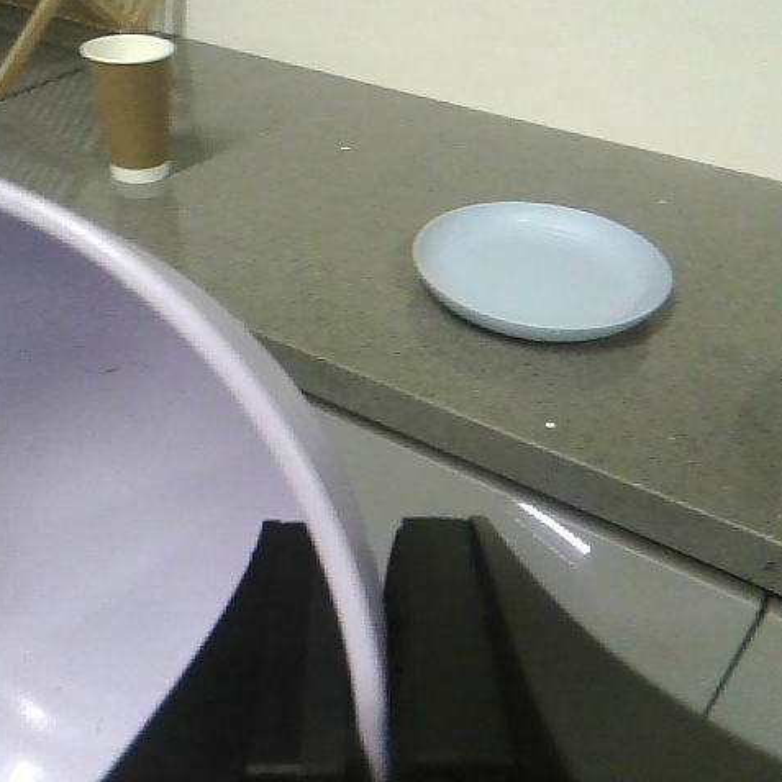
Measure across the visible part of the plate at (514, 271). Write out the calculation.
Real size ≈ 22.5 cm
Edges: (418, 271), (671, 271)
Apparent size = 671 - 418 = 253 px
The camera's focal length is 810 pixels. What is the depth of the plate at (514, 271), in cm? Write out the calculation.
Distance = focal length × real size / apparent size = 810 × 22.5 / 253 = 72.0 cm
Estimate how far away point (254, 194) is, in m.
0.86
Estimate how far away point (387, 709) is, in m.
0.08
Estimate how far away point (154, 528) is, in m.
0.16
